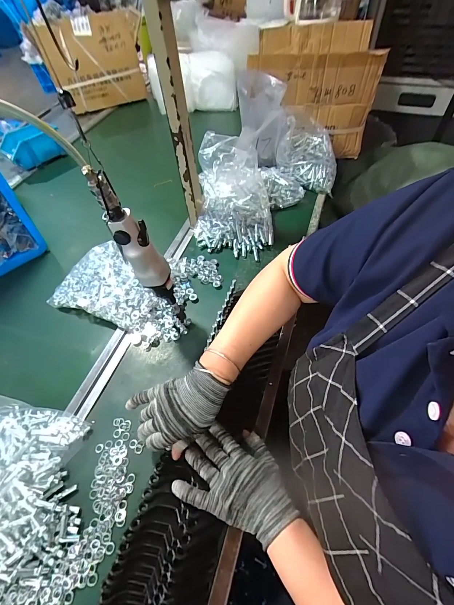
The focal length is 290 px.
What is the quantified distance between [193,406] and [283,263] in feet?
0.78

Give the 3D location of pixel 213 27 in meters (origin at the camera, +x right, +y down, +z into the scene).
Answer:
(-0.060, -1.214, 1.276)

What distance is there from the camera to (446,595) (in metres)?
0.18

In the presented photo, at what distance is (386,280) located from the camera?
0.858ft

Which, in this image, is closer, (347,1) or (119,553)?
(119,553)

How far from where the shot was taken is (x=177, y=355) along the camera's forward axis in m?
0.54

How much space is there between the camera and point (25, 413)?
1.509 feet

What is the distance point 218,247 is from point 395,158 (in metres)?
0.84

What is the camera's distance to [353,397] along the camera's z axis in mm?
248

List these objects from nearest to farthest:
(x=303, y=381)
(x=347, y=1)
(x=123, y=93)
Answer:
(x=303, y=381)
(x=123, y=93)
(x=347, y=1)

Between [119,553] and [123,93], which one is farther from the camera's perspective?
[123,93]

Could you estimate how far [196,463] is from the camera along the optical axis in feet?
1.30

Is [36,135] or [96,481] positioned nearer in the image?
[96,481]

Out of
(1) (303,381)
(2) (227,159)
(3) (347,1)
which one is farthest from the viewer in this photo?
(3) (347,1)

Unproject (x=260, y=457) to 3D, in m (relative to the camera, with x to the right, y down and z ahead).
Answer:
(0.047, 0.215, 0.400)

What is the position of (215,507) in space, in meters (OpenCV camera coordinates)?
(-0.015, 0.262, 0.368)

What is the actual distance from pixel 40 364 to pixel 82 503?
266mm

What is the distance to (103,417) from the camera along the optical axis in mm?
475

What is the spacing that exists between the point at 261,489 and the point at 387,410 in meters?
0.23

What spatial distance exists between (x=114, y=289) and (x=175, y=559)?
44.8cm

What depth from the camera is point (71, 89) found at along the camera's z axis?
1.18 m

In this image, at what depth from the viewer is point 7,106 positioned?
261 millimetres

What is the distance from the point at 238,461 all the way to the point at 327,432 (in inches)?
6.57
